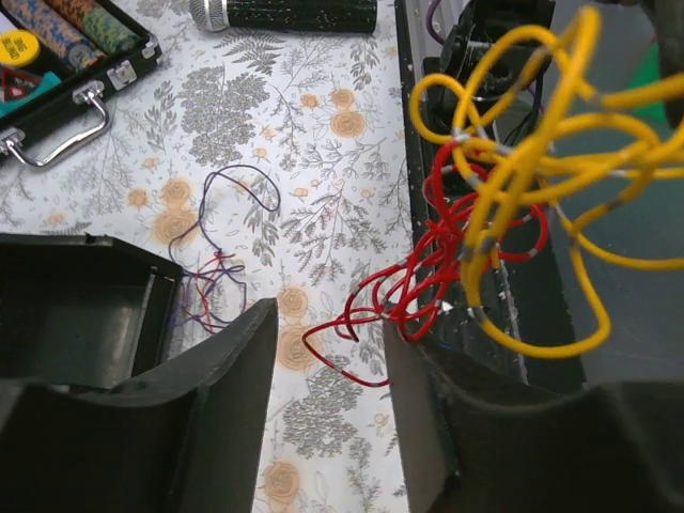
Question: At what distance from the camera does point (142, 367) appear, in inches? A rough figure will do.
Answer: It's roughly 12 inches from the lens.

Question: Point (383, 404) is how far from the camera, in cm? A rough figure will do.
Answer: Estimated at 35 centimeters.

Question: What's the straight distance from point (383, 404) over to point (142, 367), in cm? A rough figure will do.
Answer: Around 19 centimeters, point to point.

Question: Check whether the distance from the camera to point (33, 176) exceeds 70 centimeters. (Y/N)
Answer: N

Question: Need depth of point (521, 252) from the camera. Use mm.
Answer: Close to 412 millimeters.

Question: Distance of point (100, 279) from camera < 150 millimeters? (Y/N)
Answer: N

